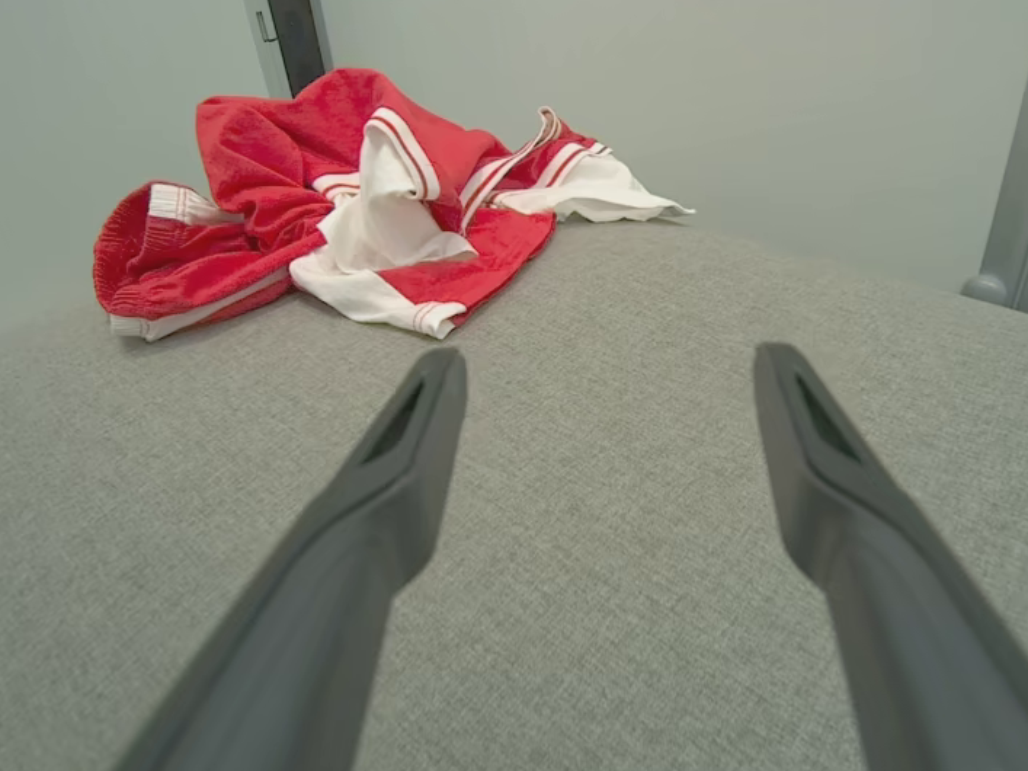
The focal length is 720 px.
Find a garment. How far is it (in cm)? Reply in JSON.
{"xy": [378, 208], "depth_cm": 38.4}
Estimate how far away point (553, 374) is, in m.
0.329
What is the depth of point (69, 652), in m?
0.233
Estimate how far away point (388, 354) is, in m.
0.355
